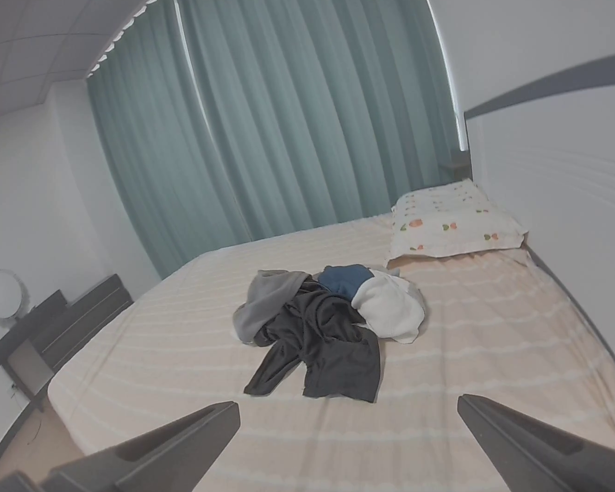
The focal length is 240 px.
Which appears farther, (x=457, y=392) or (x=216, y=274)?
(x=216, y=274)

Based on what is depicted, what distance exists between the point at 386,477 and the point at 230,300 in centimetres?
79.8

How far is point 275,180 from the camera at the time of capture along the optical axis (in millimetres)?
1812

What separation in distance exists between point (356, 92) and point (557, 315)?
1.546m

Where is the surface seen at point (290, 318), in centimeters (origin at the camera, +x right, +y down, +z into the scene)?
(-4.1, 16.3, 53.5)

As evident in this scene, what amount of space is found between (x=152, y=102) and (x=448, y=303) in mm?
2683

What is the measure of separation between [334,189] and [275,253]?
704 mm

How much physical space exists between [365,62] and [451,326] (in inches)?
61.89

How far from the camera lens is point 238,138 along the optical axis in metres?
1.772

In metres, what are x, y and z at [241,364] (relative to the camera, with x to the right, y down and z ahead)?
(-0.165, 0.279, 0.529)

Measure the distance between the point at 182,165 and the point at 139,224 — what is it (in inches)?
42.83

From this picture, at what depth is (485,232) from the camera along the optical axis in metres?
0.591

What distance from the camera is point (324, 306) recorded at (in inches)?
19.91

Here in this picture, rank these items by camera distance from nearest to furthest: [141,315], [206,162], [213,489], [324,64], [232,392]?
[213,489] → [232,392] → [141,315] → [324,64] → [206,162]

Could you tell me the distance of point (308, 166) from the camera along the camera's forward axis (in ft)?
5.512

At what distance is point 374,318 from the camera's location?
0.455 meters

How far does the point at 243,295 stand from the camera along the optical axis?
2.955 ft

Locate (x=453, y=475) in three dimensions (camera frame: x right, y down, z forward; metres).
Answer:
(0.170, 0.273, 0.173)

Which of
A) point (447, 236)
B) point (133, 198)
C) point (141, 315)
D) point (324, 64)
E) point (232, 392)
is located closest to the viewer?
point (232, 392)

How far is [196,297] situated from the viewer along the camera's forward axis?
3.491 ft

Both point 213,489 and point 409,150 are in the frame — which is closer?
point 213,489

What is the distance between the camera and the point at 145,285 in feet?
8.702

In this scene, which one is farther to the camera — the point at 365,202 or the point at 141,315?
the point at 365,202
